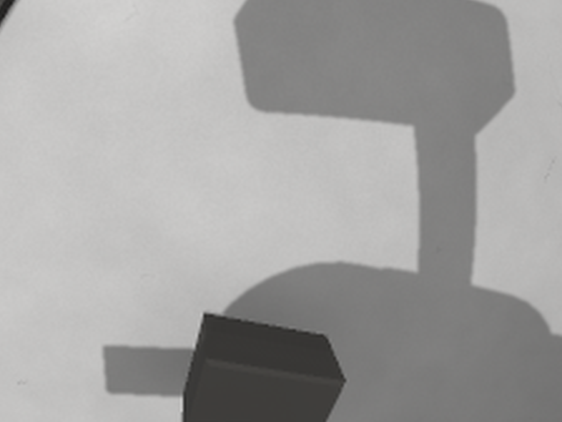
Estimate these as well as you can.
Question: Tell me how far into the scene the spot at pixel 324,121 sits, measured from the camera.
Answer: 12.2 centimetres.

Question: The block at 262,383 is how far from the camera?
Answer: 11.3 centimetres.

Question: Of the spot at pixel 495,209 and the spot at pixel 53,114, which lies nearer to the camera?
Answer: The spot at pixel 53,114.

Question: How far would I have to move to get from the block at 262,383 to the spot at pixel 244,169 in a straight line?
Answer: 5.5 centimetres.

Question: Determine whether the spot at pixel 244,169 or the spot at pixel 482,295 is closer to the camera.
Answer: The spot at pixel 244,169.

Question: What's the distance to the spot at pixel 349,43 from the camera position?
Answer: 11.7 centimetres.

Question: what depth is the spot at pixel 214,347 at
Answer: 11.5 centimetres.

